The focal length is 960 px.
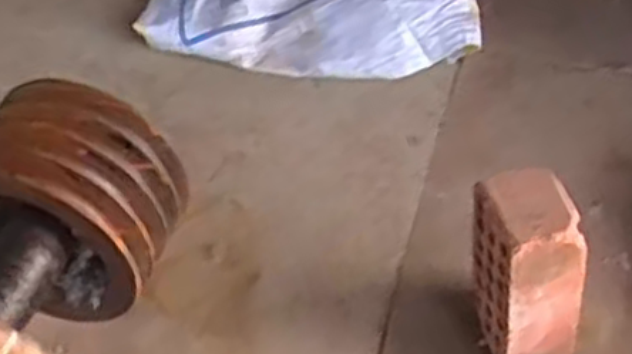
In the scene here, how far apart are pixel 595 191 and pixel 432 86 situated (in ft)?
1.004

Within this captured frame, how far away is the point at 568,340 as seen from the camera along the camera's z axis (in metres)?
1.051

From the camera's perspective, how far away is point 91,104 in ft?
2.478

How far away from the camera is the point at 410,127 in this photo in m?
1.366

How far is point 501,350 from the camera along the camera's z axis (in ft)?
3.486

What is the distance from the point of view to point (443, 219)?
1.197m

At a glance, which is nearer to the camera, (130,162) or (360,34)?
(130,162)

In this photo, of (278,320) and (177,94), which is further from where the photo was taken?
(177,94)

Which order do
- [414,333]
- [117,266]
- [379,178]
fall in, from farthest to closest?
[379,178] > [414,333] > [117,266]

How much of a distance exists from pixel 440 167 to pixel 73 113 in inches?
24.51

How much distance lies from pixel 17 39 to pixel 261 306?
677 millimetres

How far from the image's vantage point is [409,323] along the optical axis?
3.701 ft

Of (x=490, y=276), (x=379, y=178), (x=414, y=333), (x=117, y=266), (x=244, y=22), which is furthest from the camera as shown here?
(x=244, y=22)

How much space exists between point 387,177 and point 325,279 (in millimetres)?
186

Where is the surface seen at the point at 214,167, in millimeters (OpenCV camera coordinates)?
(-134, -13, 1284)

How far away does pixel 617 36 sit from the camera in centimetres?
146.2

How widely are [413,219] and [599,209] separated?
24.0 centimetres

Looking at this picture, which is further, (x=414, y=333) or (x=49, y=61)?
(x=49, y=61)

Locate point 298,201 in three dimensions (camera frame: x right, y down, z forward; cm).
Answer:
(-2.4, 3.2, 130.0)

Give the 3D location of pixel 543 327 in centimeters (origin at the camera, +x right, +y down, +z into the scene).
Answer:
(24.3, 16.2, 102.4)

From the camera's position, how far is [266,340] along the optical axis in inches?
44.46

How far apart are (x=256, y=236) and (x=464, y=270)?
0.279m

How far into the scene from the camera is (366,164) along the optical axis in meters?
1.328
